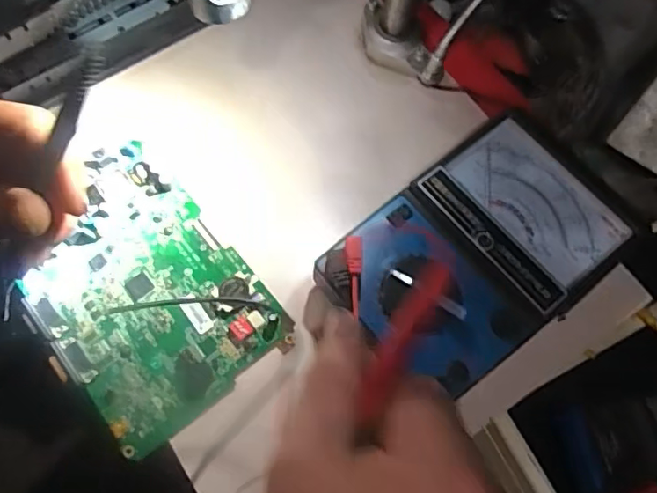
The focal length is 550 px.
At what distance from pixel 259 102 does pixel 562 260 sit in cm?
23.5

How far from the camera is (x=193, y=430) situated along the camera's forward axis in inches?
12.43

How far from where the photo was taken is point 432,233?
1.075 ft

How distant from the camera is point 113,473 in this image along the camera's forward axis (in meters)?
0.704

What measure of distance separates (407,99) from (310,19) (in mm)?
102

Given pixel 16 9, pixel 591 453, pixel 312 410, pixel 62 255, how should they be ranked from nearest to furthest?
pixel 312 410
pixel 62 255
pixel 16 9
pixel 591 453

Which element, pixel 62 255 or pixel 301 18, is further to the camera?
pixel 301 18

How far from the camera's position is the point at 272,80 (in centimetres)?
41.5

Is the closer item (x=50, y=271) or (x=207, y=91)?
(x=50, y=271)

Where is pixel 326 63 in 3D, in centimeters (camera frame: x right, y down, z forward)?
(-0.2, -14.0, 42.6)

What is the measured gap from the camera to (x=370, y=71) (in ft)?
1.388

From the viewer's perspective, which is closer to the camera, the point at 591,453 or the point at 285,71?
the point at 285,71

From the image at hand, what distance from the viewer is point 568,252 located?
33.1cm

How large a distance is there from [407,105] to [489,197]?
108 millimetres

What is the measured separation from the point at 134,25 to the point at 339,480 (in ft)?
1.152

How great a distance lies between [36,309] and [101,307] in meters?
0.037

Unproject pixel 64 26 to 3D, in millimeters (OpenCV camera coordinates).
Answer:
(-183, -152, 373)

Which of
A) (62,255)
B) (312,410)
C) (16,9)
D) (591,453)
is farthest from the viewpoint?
(591,453)

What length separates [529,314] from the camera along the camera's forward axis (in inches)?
12.52

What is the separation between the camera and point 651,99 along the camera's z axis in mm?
803

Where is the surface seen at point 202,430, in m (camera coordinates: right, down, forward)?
(-0.073, 0.106, 0.317)

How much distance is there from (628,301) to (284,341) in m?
0.368

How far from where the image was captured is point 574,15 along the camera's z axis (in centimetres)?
85.3
